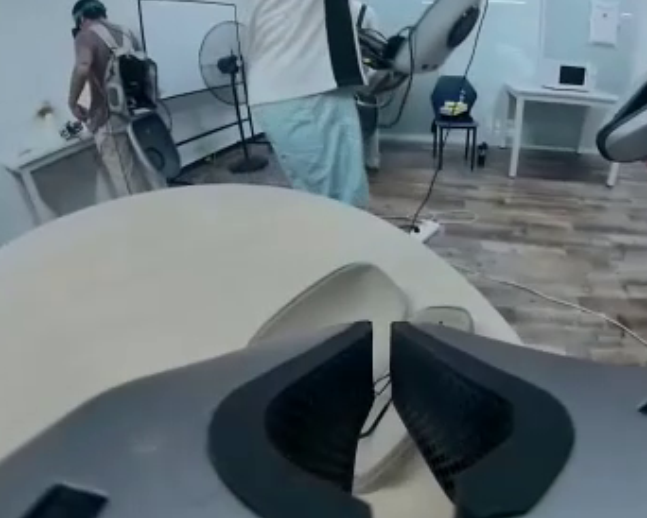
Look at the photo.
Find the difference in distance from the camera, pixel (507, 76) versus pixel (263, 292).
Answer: 175 centimeters, approximately.
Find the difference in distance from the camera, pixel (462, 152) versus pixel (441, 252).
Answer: 107 centimeters, approximately.
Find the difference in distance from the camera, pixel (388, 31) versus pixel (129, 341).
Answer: 205 centimeters, approximately.
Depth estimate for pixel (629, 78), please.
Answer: Around 146 centimeters.
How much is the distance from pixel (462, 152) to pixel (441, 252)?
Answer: Around 168 centimeters, point to point.
